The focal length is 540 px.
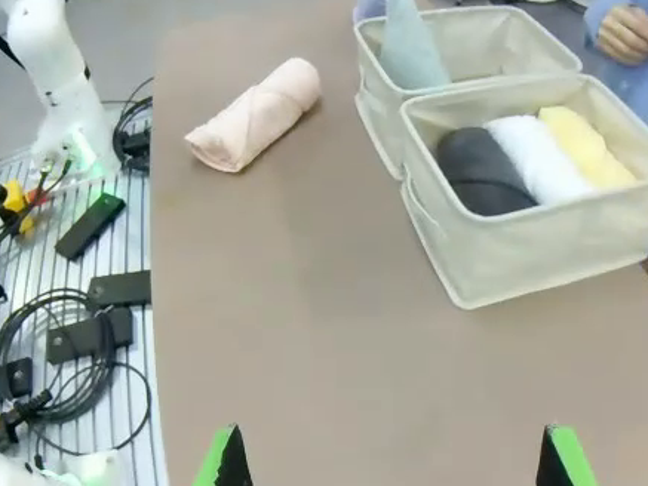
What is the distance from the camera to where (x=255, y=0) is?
127.96 inches

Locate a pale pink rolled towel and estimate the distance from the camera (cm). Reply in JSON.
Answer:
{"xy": [252, 113], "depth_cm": 75.4}

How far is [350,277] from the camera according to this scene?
634 mm

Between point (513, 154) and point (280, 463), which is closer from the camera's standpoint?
point (280, 463)

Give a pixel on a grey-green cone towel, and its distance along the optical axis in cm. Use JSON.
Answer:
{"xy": [411, 43], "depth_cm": 70.6}

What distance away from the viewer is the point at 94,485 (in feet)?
2.06

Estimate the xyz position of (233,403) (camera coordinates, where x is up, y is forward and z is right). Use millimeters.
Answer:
(-167, 545, -97)

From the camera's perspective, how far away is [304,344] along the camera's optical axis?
22.95 inches

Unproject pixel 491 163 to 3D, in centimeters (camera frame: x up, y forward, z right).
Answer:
(9.8, 62.4, 19.9)

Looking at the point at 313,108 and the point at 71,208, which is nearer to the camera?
the point at 313,108

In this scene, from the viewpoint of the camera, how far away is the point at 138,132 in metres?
1.08

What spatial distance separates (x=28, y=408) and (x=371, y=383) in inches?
20.45

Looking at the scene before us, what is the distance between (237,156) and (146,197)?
336 millimetres

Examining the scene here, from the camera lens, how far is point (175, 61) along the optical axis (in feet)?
3.39

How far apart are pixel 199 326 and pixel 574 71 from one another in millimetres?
578

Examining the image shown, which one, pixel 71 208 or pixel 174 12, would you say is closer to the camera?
pixel 71 208

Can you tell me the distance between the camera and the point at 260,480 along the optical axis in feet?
1.60

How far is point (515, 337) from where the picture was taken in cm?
55.8

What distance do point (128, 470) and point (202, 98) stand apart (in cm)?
62.2
